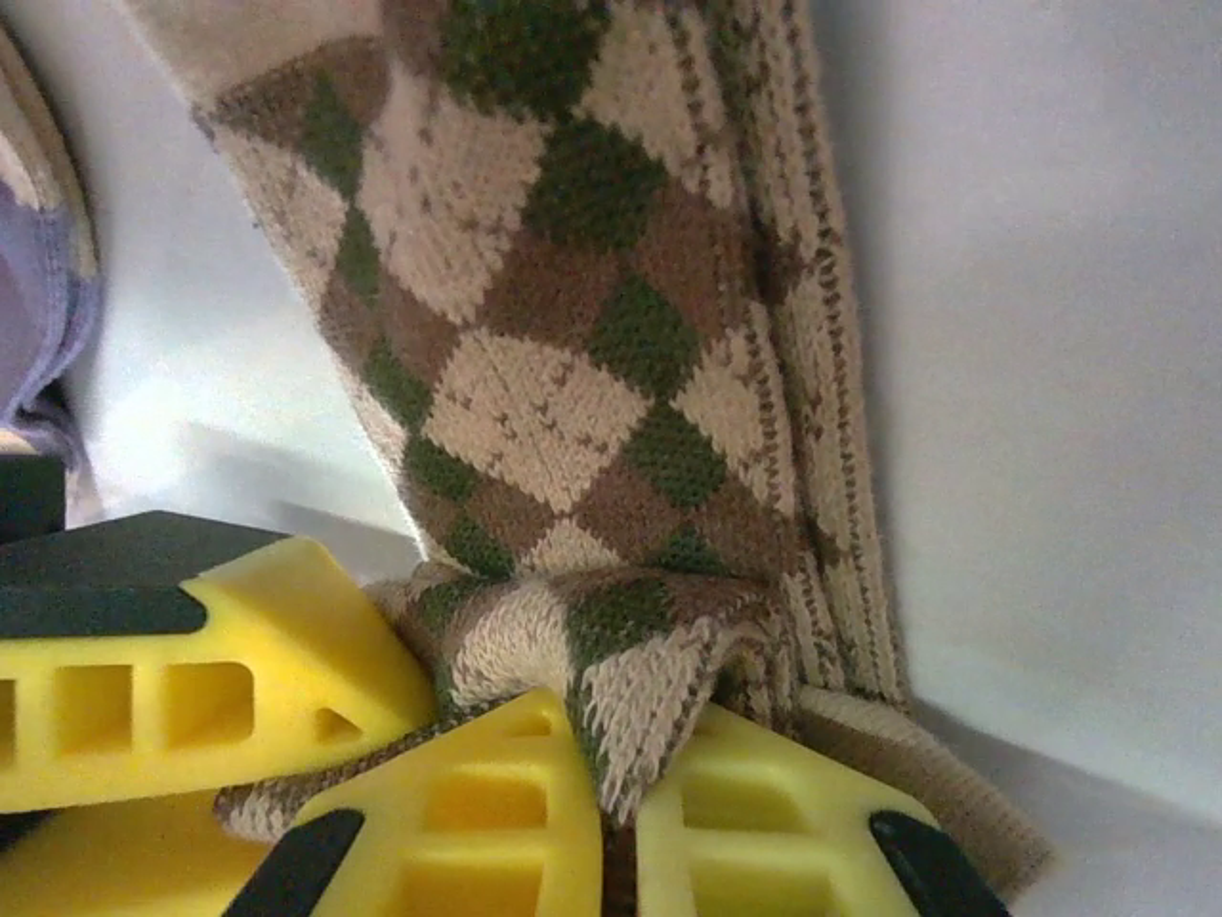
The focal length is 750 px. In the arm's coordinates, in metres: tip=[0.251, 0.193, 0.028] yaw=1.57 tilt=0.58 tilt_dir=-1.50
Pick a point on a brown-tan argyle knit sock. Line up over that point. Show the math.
Brown-tan argyle knit sock: pixel (554, 218)
Going straight down, the gripper lands at: (688, 642)
Offset right in the image ≈ -0.008 m
Offset up in the image ≈ 0.060 m
Image right, in the arm's axes = (cos(yaw), sin(yaw)) = (cos(1.57), sin(1.57)) = (0.001, 1.000)
Image up, in the arm's axes = (-sin(yaw), cos(yaw)) = (-1.000, 0.001)
Move = offset right × image right + offset up × image up = -0.008 × (0.001, 1.000) + 0.060 × (-1.000, 0.001) = (-0.060, -0.008) m
Target = tip + move = (0.251, 0.193) + (-0.060, -0.008) = (0.191, 0.185) m
Length of the move = √((-0.060)² + (-0.008)²) = 0.061 m
Lined up already (within 0.02 m)? 0.061 ≥ 0.02, so no
